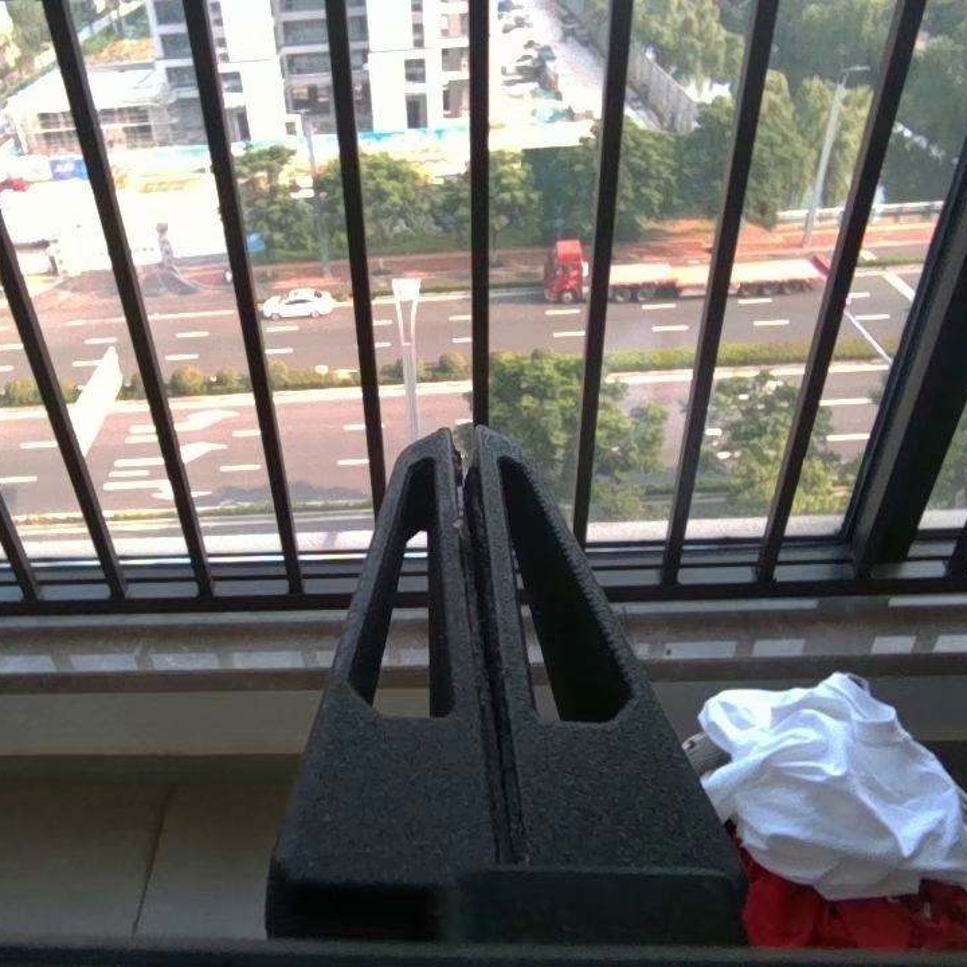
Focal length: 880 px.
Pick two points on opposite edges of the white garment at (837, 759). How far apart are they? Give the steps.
Actual size ≈ 22.3 cm
Opposite edges: (830, 677), (849, 897)
Apparent size = √((849 - 830)² + (897 - 677)²) = 221 px
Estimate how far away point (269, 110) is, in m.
0.83
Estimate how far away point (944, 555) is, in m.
1.15
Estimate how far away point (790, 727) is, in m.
0.88
